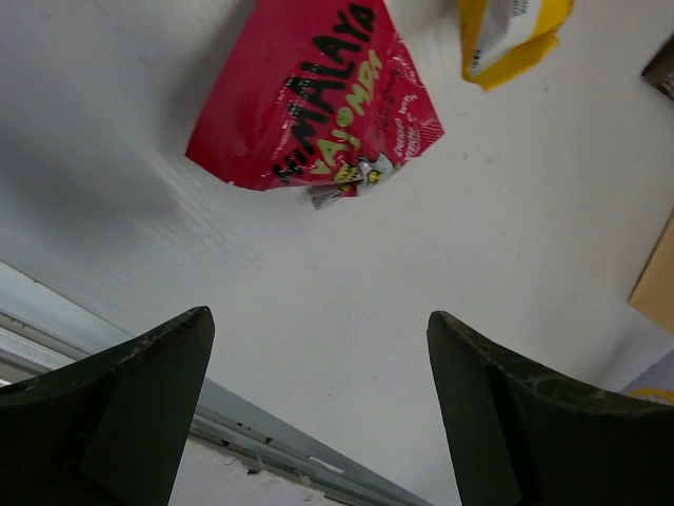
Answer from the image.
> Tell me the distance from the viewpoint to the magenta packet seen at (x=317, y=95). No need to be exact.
14 centimetres
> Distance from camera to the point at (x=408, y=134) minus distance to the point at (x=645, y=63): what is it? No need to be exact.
-6 centimetres
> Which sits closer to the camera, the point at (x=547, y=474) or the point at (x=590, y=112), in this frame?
the point at (x=547, y=474)
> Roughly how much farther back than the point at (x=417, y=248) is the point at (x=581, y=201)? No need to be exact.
5 centimetres
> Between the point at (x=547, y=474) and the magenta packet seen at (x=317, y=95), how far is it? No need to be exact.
12 centimetres
